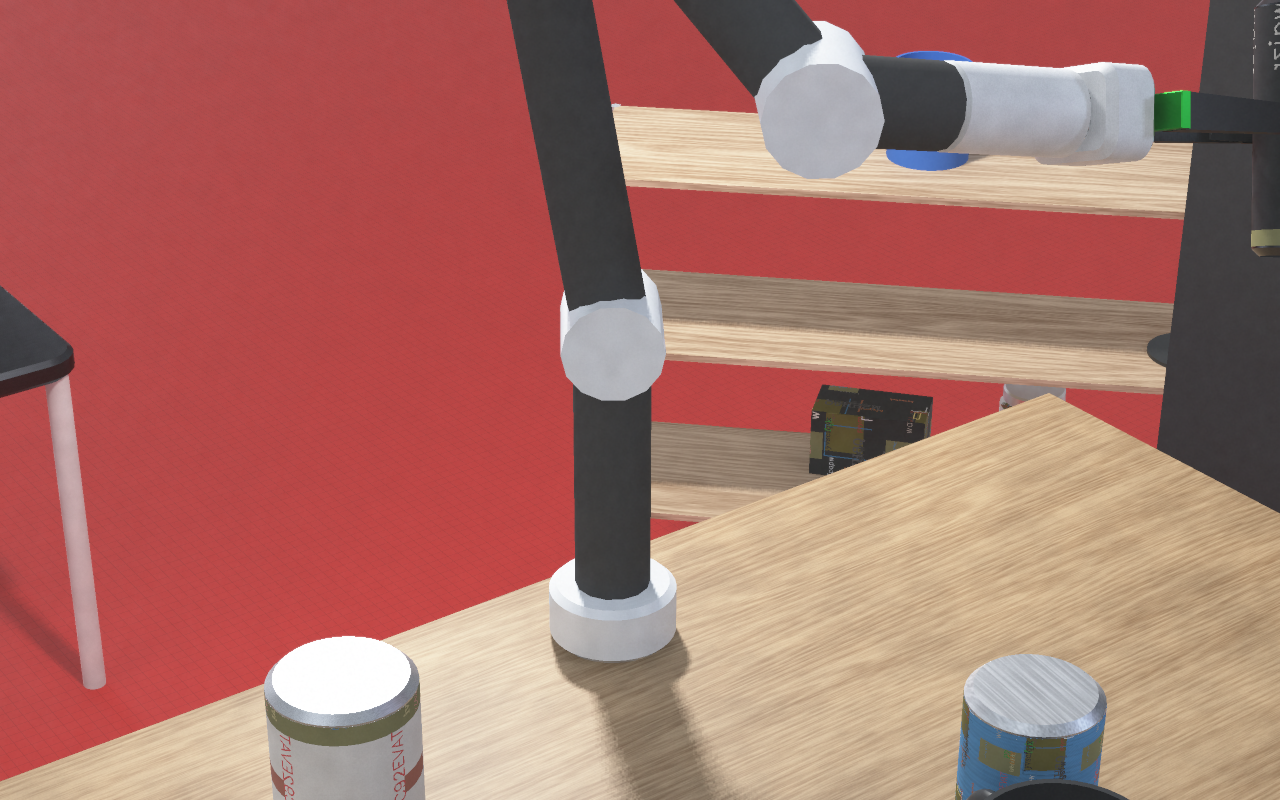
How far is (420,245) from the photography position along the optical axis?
13.570 feet

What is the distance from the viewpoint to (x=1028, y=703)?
1.078 metres

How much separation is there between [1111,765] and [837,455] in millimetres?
1350

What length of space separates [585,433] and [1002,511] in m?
0.332

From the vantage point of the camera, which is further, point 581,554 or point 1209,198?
point 1209,198

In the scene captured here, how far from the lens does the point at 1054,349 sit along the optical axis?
244.6cm

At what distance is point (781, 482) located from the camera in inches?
101.76

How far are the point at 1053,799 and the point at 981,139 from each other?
0.308 metres

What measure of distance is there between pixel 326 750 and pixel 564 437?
2.410 metres

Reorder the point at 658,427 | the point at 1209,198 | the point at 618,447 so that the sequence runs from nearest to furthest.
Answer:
the point at 618,447 → the point at 1209,198 → the point at 658,427

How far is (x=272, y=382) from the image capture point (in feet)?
12.010

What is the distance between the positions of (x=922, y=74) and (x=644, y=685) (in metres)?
0.402

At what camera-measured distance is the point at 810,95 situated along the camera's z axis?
3.421 ft

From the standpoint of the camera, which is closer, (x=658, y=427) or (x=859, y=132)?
(x=859, y=132)

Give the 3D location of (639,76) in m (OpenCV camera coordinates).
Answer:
(-0.001, -0.681, 4.926)

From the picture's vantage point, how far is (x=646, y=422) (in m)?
1.280

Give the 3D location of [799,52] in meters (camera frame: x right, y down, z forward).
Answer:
(0.072, -0.157, 1.055)

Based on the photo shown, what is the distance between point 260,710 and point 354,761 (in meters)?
0.198

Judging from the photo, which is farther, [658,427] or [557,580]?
[658,427]

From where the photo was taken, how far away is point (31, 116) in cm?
470.4

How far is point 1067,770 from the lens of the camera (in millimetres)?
1073

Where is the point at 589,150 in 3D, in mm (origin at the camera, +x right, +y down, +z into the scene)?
(-26, -128, 1195)

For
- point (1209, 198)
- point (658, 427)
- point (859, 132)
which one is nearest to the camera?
point (859, 132)
